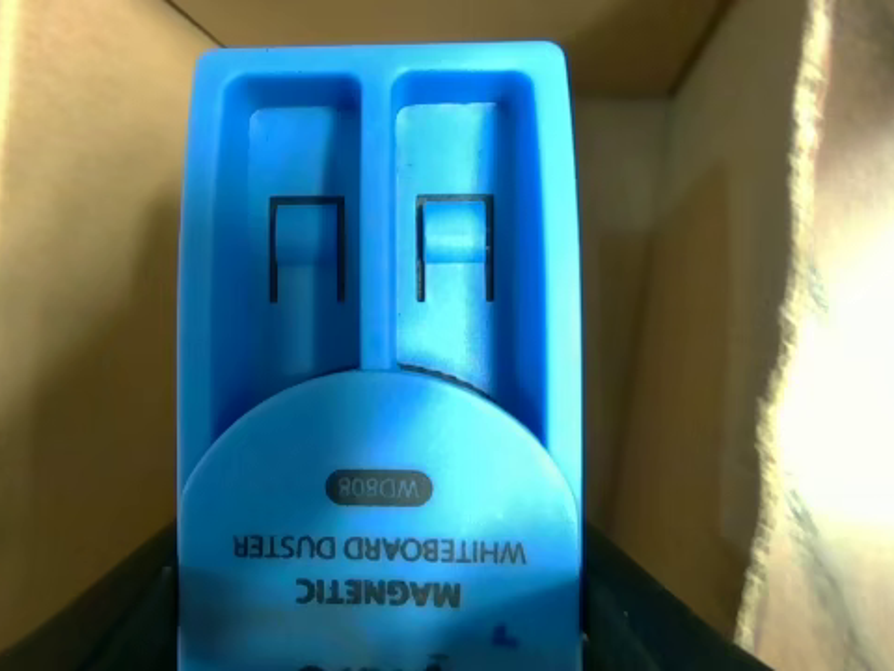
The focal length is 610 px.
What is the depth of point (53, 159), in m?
0.128
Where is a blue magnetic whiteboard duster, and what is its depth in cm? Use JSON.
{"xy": [380, 342], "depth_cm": 7.3}
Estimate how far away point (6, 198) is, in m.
0.119
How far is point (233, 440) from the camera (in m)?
0.072
